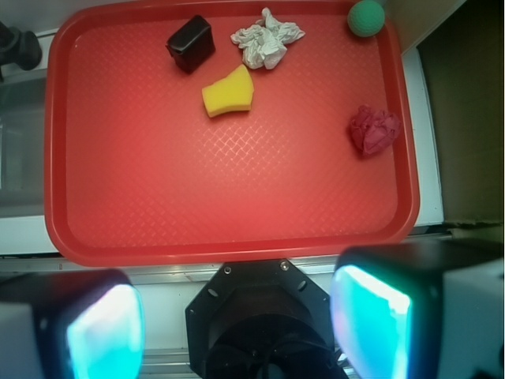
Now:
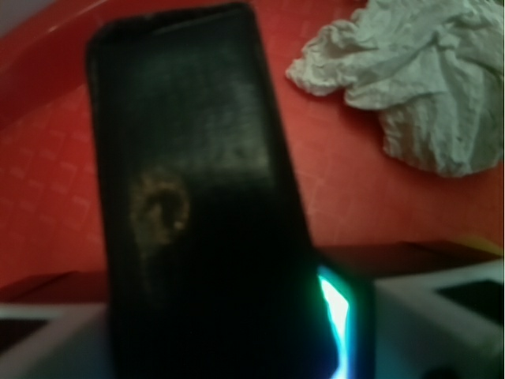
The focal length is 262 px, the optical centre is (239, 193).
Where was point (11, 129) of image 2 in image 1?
[161, 21]
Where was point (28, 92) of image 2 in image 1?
[170, 14]
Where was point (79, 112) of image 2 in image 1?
[180, 25]
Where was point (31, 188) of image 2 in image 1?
[161, 37]
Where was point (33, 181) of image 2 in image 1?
[163, 35]
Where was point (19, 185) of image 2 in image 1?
[158, 35]
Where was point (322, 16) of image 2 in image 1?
[247, 27]
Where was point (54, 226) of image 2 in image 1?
[164, 47]
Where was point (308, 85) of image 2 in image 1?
[233, 40]
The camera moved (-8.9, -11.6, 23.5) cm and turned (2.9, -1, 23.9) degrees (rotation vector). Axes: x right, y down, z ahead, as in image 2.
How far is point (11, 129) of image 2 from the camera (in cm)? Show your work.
Same point in image 1: (161, 21)
Lens distortion: too large to triangulate
Estimated depth ≈ 7.7 cm
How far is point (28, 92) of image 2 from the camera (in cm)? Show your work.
Same point in image 1: (170, 14)
Lens distortion: too large to triangulate
Estimated depth ≈ 7.2 cm
